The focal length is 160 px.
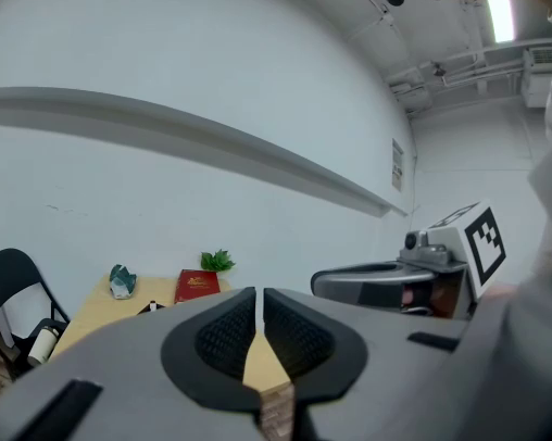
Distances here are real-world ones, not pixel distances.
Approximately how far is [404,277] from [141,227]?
87.1cm

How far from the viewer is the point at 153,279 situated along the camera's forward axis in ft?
2.086

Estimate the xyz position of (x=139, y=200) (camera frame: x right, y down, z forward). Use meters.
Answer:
(-0.611, -0.082, 0.591)

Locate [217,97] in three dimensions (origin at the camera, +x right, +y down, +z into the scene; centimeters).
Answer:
(-24.4, -53.4, 56.8)

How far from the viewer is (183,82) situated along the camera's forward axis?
47.6 cm

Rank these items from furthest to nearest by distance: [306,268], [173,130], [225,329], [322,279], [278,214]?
[306,268]
[278,214]
[173,130]
[322,279]
[225,329]

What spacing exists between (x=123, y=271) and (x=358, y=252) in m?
1.852

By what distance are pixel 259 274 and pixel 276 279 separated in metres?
0.148

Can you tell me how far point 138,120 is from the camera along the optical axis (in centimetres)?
51.9

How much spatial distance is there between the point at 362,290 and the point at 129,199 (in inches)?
33.72

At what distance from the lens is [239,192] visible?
85.4 cm

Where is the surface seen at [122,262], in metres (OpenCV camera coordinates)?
(-0.708, 0.213, 0.571)

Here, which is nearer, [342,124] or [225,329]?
[225,329]

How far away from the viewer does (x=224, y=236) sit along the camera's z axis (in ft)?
2.760

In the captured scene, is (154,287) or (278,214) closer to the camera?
(154,287)

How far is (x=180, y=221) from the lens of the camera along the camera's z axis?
709 millimetres

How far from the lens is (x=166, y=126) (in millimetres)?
599

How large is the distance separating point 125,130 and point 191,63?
0.430 metres

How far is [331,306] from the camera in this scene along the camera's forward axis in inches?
3.03

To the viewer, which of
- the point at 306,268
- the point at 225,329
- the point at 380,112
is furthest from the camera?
the point at 380,112

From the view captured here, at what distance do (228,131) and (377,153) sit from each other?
1.393 m

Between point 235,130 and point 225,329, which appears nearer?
point 225,329

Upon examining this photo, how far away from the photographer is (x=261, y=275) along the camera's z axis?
1.003 m
